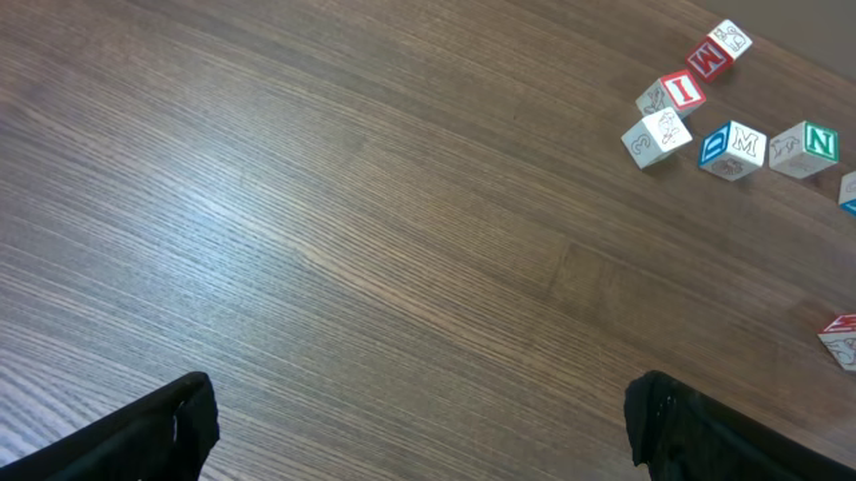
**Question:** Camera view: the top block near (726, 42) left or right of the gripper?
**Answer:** right

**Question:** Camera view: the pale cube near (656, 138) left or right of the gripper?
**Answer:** right

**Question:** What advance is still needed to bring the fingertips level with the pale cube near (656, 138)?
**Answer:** 24.3 cm

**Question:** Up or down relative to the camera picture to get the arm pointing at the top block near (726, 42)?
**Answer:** up

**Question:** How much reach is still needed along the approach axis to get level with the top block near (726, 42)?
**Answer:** 31.6 cm

